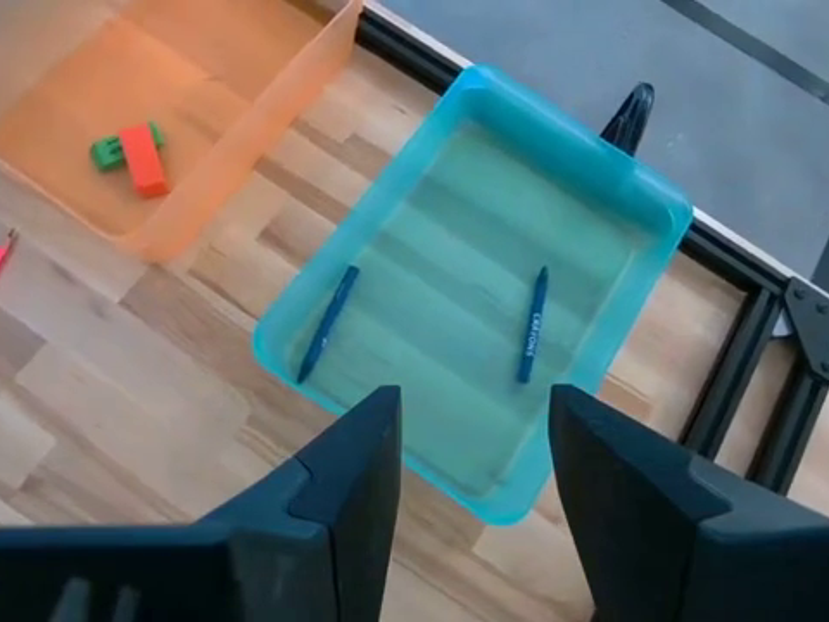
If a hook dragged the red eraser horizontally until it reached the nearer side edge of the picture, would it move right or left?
left
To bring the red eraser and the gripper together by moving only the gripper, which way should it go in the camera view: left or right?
left
